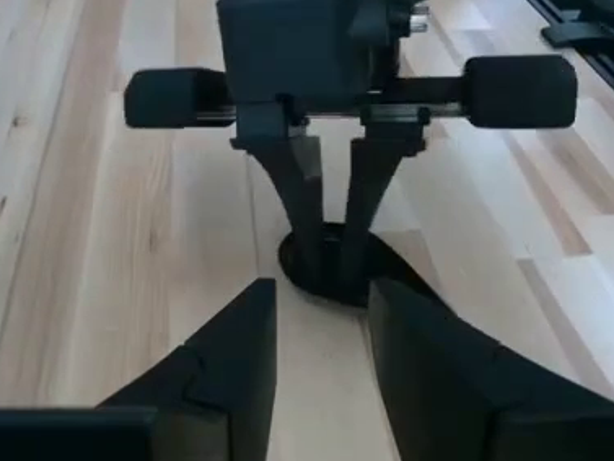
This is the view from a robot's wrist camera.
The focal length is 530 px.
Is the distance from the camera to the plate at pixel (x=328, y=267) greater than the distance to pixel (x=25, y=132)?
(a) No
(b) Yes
(a)
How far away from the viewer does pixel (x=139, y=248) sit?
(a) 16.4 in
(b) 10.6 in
(b)
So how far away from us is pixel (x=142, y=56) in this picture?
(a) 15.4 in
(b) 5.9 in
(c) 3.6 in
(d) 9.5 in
(a)
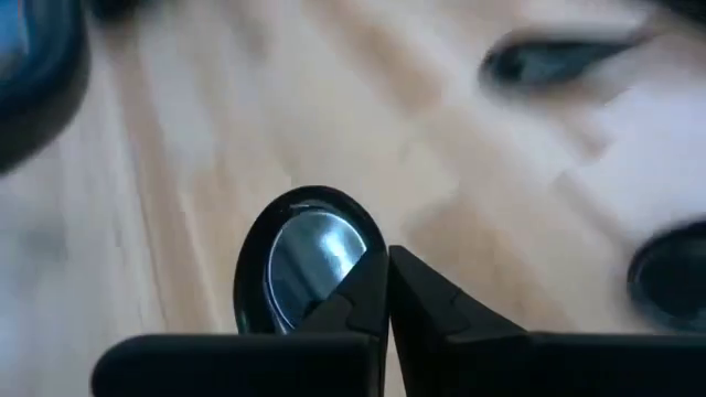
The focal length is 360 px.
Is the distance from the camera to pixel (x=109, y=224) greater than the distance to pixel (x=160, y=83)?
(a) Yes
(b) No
(b)
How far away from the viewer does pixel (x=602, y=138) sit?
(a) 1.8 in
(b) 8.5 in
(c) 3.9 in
(b)
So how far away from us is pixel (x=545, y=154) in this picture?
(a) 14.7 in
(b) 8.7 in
(b)
